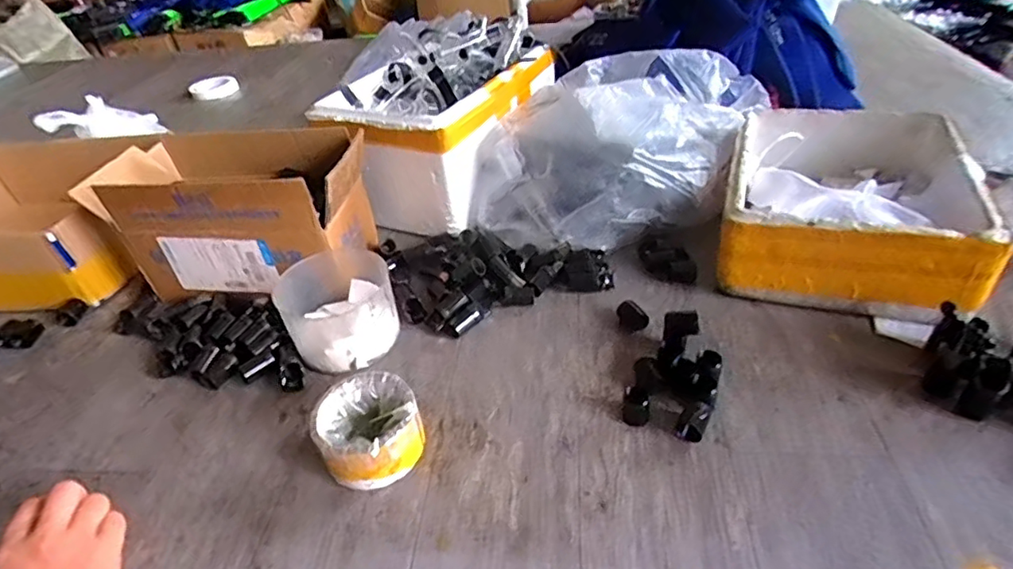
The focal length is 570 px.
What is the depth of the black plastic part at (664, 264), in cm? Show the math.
Edge pixels: (637, 248), (697, 276)
Actual size ≈ 7.6 cm
Apparent size = √((697 - 637)² + (276 - 248)²) = 66 px
Distance = focal length · actual size / apparent size = 570 · 7.6 / 66 = 65.6 cm
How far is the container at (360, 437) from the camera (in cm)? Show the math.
Edge pixels: (367, 370), (367, 490)
Actual size ≈ 10.3 cm
Apparent size = 490 - 370 = 120 px
Distance = focal length · actual size / apparent size = 570 · 10.3 / 120 = 48.9 cm
